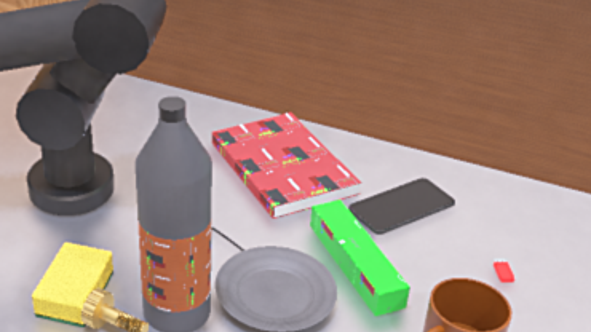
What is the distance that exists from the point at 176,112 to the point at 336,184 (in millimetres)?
446

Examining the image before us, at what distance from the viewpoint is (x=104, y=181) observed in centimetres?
120.6

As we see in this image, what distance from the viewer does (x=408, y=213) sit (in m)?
1.241

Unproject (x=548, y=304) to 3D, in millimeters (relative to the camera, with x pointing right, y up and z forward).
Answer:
(317, -175, 1123)

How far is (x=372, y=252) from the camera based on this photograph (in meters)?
1.117

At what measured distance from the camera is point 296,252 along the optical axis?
1.139 meters

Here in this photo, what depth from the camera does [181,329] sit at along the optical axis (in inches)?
39.99

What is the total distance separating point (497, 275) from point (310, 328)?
27.3cm

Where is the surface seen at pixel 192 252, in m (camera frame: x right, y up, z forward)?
(-0.119, -0.101, 0.951)

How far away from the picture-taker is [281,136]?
4.458 feet

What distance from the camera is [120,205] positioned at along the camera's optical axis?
1218mm

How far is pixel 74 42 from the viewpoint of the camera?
1024 mm

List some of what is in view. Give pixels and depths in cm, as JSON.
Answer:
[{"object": "mug", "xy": [468, 313], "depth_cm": 106.3}, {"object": "plate", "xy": [275, 288], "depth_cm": 109.7}, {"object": "phone", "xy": [401, 205], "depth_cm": 125.6}]
